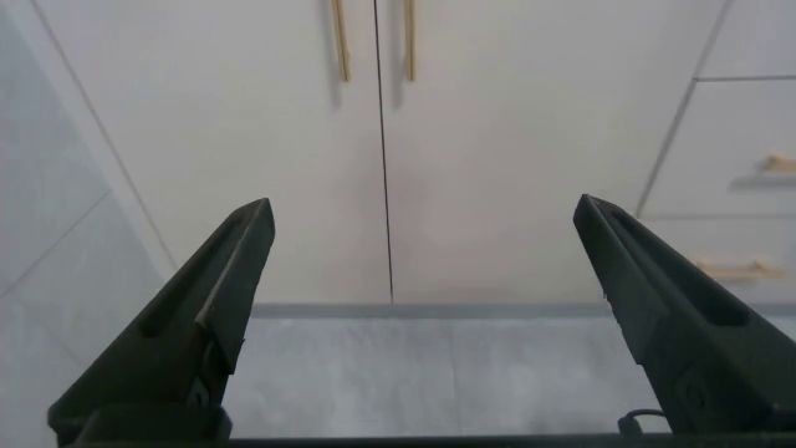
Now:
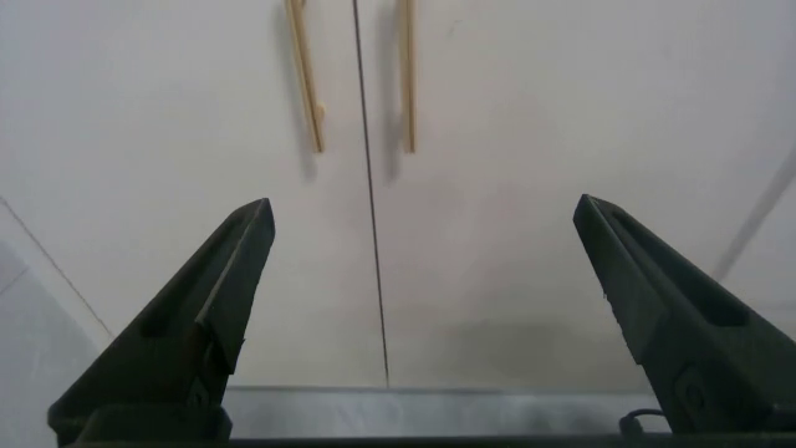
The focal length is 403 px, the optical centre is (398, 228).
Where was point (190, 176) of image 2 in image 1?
[252, 101]
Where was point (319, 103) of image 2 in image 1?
[347, 44]
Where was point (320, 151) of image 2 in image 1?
[346, 80]
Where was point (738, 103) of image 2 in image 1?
[639, 46]
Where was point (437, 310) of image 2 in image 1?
[431, 223]
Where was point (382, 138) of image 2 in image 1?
[391, 72]
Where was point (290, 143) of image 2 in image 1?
[326, 75]
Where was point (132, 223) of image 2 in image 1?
[204, 141]
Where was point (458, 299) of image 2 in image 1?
[447, 212]
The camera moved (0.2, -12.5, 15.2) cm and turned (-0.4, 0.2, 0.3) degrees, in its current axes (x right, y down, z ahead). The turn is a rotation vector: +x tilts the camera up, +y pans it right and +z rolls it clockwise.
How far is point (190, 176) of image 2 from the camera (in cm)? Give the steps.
In image 1: (252, 101)
Lens distortion: small
Without the rotation = (252, 101) rotated by (0.4, -0.2, -0.3) degrees = (249, 99)
Shift in y = 99 - 176 = -77 px
Pixels from centre = 99 - 228 = -129 px
Depth = (focal length * move down - pixels from centre * move ahead) / shift = (403 * (-12.5) - (-129) * 15.2) / (-77) = (-5037.5 - (-1960.8)) / (-77) = -3076.7 / (-77) = 40.0 cm
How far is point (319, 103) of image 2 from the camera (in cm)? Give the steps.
In image 1: (347, 44)
Lens distortion: small
Without the rotation = (347, 44) rotated by (0.4, -0.2, -0.3) degrees = (344, 41)
Shift in y = 41 - 103 = -62 px
Pixels from centre = 41 - 228 = -187 px
Depth = (focal length * move down - pixels from centre * move ahead) / shift = (403 * (-12.5) - (-187) * 15.2) / (-62) = (-5037.5 - (-2842.4)) / (-62) = -2195.1 / (-62) = 35.4 cm
